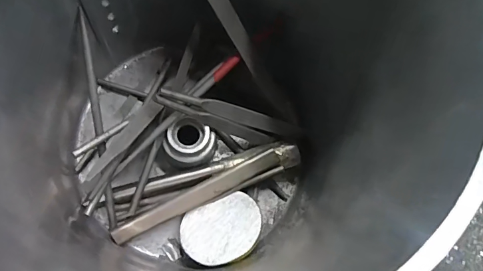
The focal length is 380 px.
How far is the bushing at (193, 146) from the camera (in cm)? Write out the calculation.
Edges: (162, 143), (217, 143)
Physical size ≈ 3.4 cm
Size in pixels = 217 − 162 = 55 px
Depth = focal length × physical size ÷ size in pixels = 380 × 3.4 ÷ 55 = 23.5 cm
